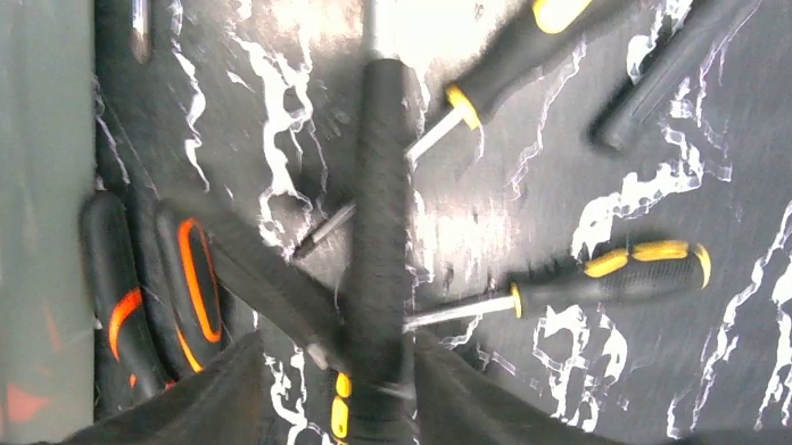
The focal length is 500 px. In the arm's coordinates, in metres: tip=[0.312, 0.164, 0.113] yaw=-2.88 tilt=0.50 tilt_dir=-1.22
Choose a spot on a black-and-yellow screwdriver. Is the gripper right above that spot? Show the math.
Black-and-yellow screwdriver: at (552, 23)
Going straight down, the gripper lands at: (346, 252)
Gap right in the picture ≈ 0.084 m
Gap up in the picture ≈ 0.097 m
Picture right, in the arm's axes = (cos(yaw), sin(yaw)) = (cos(-2.88), sin(-2.88)) = (-0.966, -0.259)
Picture up, in the arm's axes = (-sin(yaw), cos(yaw)) = (0.259, -0.966)
Move = gap right · picture right + gap up · picture up = 0.084 · (-0.966, -0.259) + 0.097 · (0.259, -0.966) = (-0.056, -0.115) m
New position = tip + move = (0.312, 0.164) + (-0.056, -0.115) = (0.256, 0.049) m
Distance to move = √((-0.056)² + (-0.115)²) = 0.128 m
Lined up (within 0.02 m)? 0.128 ≥ 0.02, so no
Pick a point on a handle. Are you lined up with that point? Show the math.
Handle: at (183, 241)
Going straight down, the gripper lands at: (346, 252)
Gap right in the picture ≈ -0.073 m
Gap up in the picture ≈ 0.007 m
Picture right, in the arm's axes = (cos(yaw), sin(yaw)) = (cos(-2.88), sin(-2.88)) = (-0.966, -0.259)
Picture up, in the arm's axes = (-sin(yaw), cos(yaw)) = (0.259, -0.966)
Move = gap right · picture right + gap up · picture up = -0.073 · (-0.966, -0.259) + 0.007 · (0.259, -0.966) = (0.072, 0.012) m
New position = tip + move = (0.312, 0.164) + (0.072, 0.012) = (0.384, 0.176) m
Distance to move = √(0.072² + 0.012²) = 0.073 m
Lined up (within 0.02 m)? 0.073 ≥ 0.02, so no
